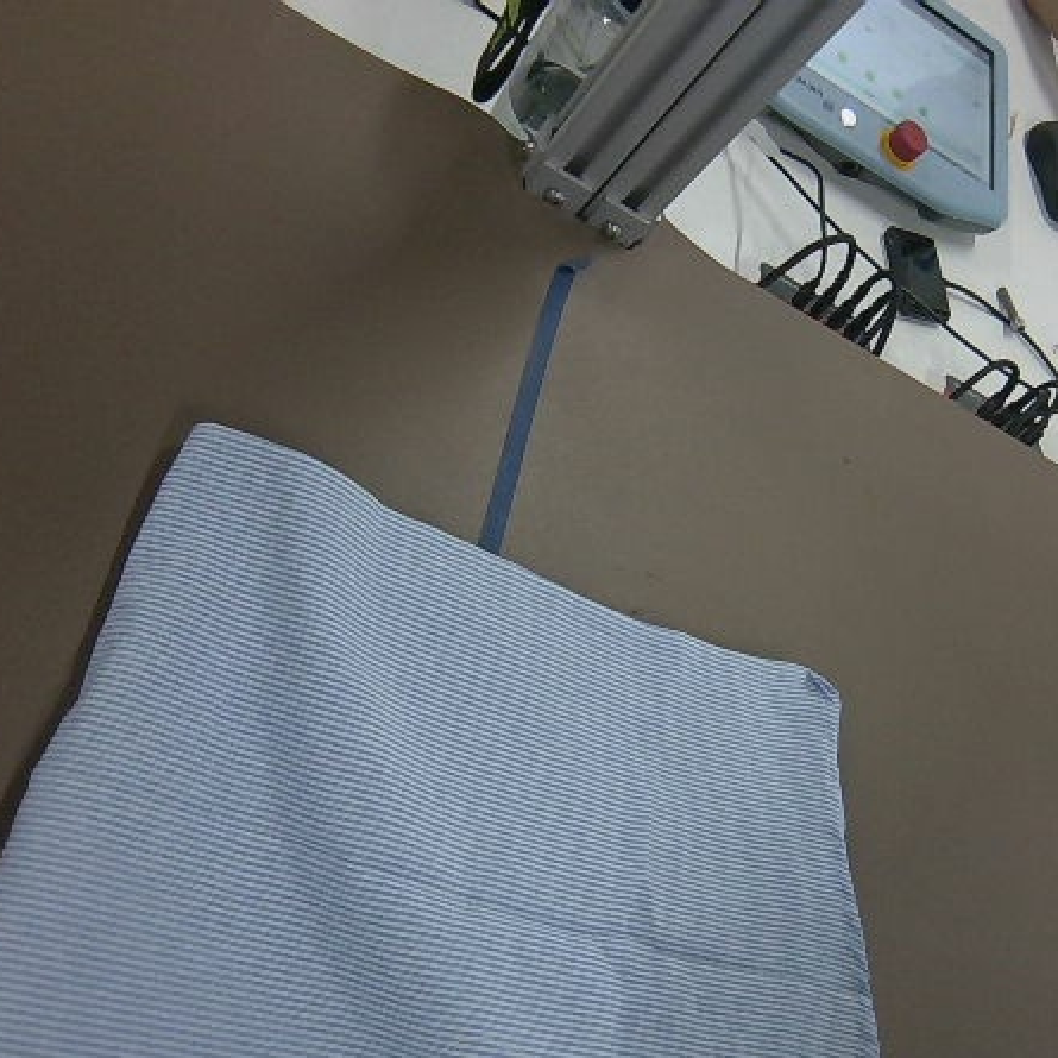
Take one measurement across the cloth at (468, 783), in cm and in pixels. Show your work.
Physical size: about 33.7 cm
Edge pixels: (32, 783), (838, 783)
Size in pixels = 838 - 32 = 806 px
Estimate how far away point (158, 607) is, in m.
0.389
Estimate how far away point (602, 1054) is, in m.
0.418
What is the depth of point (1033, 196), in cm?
100.2
